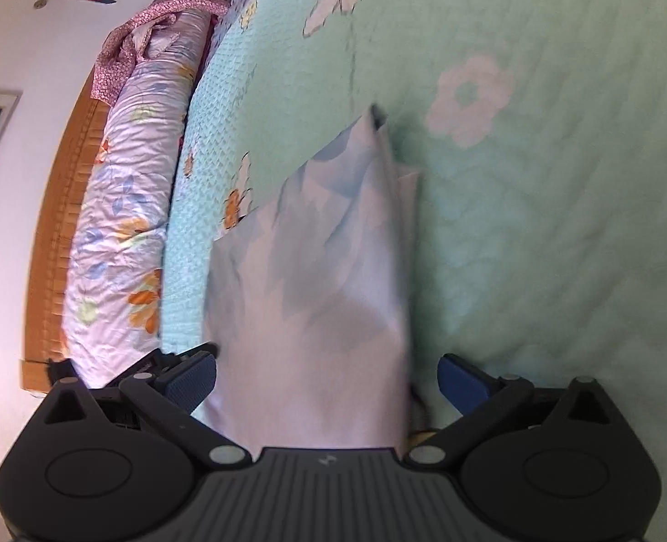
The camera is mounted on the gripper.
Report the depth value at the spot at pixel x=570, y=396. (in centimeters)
Approx. 7.3 cm

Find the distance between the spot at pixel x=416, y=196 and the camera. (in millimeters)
Approx. 183 mm

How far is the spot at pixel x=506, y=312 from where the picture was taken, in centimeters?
Approx. 13.3 cm

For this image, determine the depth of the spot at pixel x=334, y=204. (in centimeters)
Approx. 21.4 cm

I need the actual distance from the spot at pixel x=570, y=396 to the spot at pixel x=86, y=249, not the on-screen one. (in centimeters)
Approx. 100.7 cm

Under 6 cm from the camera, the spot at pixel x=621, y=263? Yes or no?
No

